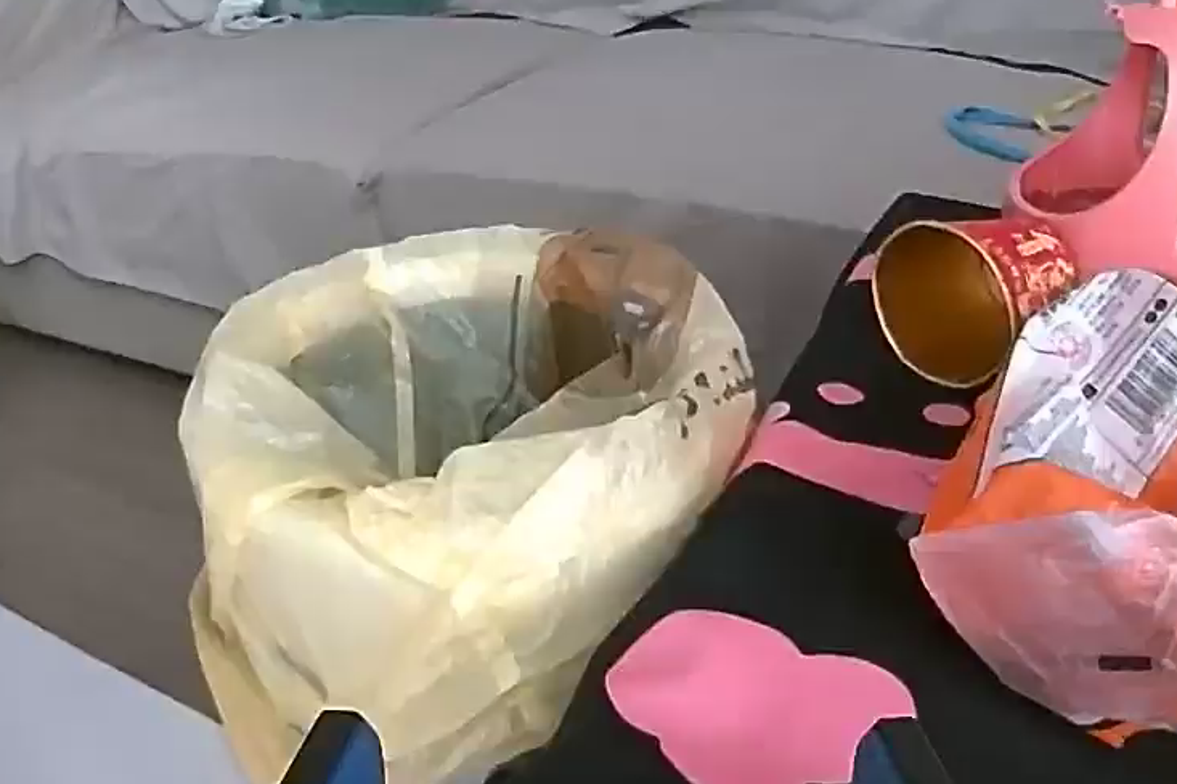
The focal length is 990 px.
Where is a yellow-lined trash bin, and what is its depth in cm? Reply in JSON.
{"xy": [435, 495], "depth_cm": 31.2}
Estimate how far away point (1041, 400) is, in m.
0.26
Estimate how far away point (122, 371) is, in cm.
142.8
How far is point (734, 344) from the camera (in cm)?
37.8
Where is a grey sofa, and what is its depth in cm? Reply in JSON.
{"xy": [548, 61], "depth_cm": 119.6}
